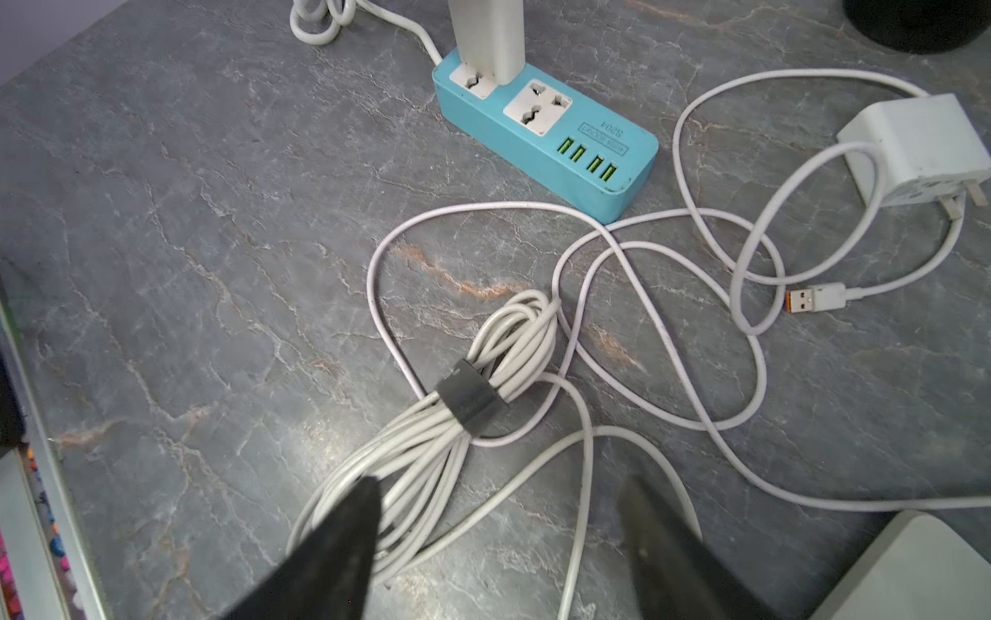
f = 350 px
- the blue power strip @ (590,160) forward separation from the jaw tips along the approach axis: 16.1 cm
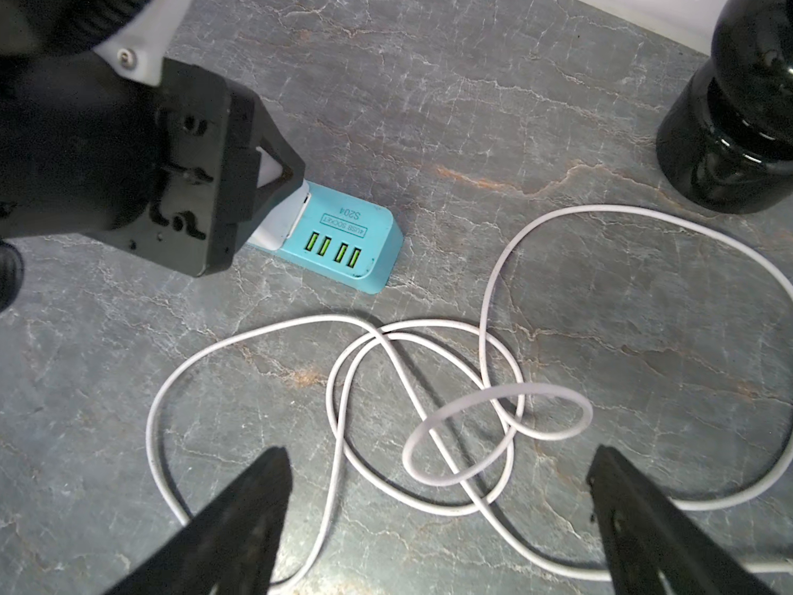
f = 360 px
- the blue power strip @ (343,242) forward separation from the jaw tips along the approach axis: 14.3 cm
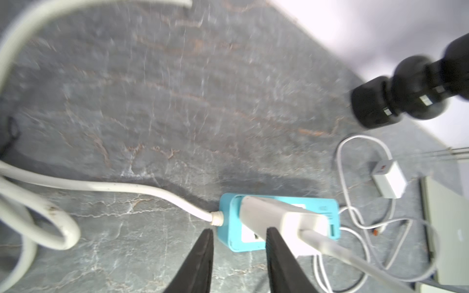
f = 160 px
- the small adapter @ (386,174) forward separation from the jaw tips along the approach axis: 18.3 cm
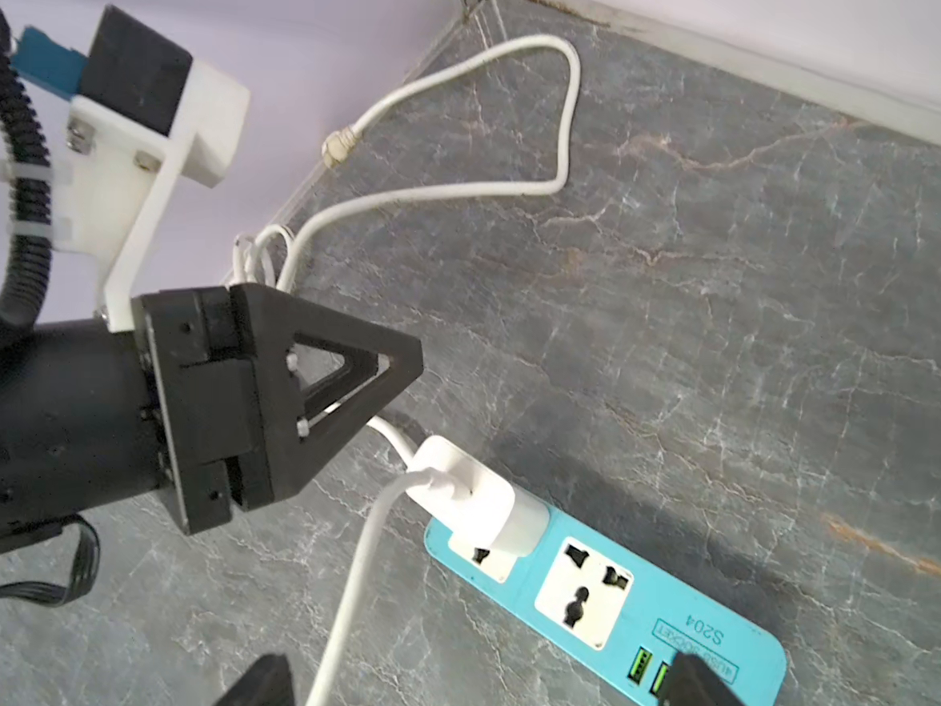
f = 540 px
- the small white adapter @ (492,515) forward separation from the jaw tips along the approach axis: 10.9 cm
